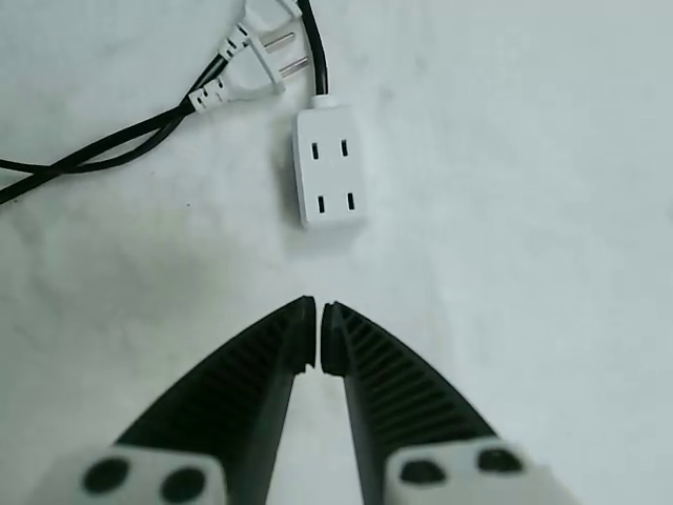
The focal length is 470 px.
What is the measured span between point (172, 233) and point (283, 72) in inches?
3.40

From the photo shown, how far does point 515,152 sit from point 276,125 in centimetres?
10.8

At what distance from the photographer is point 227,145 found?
211 mm

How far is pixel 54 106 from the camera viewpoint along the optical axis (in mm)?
210

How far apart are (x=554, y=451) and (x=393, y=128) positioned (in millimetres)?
159

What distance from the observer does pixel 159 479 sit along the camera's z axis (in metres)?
0.071

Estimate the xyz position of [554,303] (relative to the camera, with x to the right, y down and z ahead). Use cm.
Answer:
(9.3, 2.3, 21.2)

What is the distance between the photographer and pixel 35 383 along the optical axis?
20.5 centimetres

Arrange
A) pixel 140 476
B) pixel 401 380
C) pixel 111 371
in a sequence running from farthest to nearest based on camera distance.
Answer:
pixel 111 371
pixel 401 380
pixel 140 476

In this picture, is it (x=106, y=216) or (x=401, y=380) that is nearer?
(x=401, y=380)

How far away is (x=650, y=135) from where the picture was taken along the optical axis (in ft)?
0.709

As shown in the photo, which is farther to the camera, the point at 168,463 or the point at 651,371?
the point at 651,371

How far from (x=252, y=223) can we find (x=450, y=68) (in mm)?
113

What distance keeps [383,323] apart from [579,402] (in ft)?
0.306

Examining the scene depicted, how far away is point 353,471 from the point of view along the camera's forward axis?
0.206 m

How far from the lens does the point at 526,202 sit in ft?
0.700

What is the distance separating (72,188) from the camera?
209 millimetres

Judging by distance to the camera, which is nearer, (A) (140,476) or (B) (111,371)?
(A) (140,476)

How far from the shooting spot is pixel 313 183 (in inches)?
7.48

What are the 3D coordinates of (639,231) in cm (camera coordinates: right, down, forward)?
(13.2, -0.9, 21.4)

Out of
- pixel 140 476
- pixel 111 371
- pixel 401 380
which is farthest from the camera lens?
pixel 111 371

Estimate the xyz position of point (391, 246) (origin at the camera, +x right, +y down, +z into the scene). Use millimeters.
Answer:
(20, -3, 211)

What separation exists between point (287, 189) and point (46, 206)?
0.345ft
